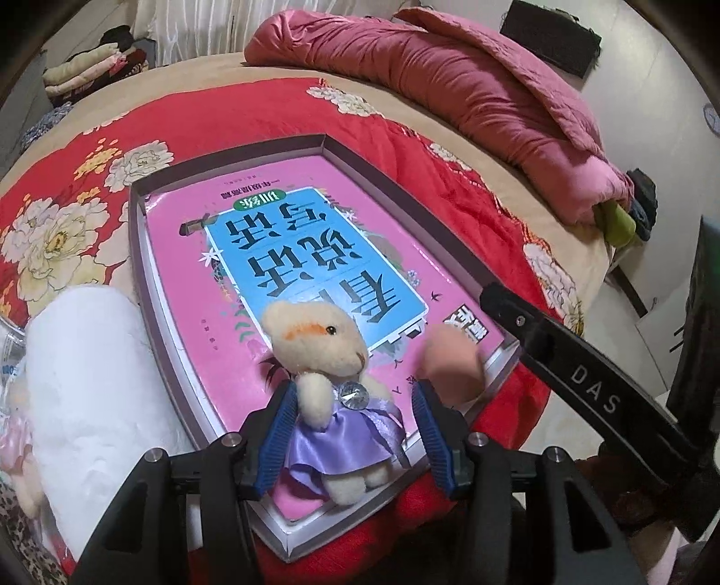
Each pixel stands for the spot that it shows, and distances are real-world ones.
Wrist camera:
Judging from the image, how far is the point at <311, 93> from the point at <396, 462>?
64.4cm
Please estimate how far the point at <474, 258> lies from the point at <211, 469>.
22.2cm
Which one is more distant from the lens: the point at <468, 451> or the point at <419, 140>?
the point at <419, 140>
